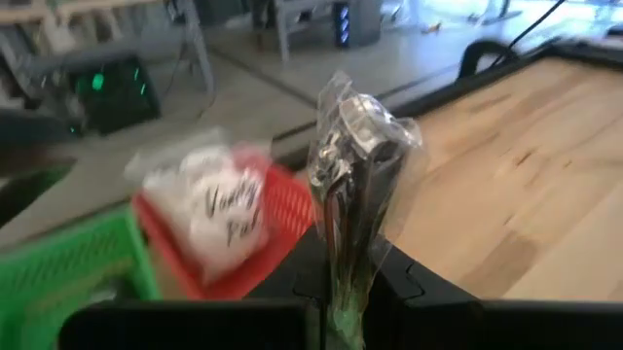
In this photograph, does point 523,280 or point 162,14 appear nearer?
point 523,280

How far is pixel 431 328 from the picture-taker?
0.047 meters

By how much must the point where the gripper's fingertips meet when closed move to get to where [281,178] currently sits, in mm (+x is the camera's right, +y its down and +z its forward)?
(-38, -19, 165)

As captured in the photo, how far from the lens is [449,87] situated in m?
0.498

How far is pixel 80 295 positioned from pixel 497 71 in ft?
2.119

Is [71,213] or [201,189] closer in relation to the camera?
[201,189]

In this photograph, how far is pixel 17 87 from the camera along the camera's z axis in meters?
2.542

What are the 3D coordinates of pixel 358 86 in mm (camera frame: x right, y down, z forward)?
(394, -803, 2749)

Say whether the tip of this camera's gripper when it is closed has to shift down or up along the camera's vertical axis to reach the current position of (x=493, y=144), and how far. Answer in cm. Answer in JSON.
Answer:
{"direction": "up", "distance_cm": 6.1}

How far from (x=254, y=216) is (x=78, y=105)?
108.55 inches

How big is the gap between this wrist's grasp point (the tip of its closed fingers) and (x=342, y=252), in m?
0.038

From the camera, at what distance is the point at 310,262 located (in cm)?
7.3

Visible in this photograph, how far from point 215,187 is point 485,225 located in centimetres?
24.0

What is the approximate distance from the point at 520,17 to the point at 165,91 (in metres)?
4.198

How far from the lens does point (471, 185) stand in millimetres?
332

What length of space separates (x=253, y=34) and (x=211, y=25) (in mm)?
566

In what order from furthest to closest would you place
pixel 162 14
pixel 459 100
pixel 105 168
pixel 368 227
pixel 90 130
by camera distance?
1. pixel 162 14
2. pixel 90 130
3. pixel 105 168
4. pixel 459 100
5. pixel 368 227

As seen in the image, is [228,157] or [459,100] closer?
[228,157]

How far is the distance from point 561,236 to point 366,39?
12.288 ft

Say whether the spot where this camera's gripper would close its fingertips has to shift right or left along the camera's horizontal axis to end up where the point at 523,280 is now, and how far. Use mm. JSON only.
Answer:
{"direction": "right", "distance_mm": 151}

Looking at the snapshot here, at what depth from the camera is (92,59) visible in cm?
218.7

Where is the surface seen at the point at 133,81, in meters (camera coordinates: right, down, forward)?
(-1.362, -0.735, 2.369)

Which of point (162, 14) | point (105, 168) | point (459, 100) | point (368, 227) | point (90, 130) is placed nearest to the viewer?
point (368, 227)

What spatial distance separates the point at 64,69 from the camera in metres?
2.151

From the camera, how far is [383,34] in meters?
3.916

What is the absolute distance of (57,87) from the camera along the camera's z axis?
2314 mm

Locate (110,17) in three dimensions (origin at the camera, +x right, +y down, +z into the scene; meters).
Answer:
(-1.656, -1.315, 2.542)
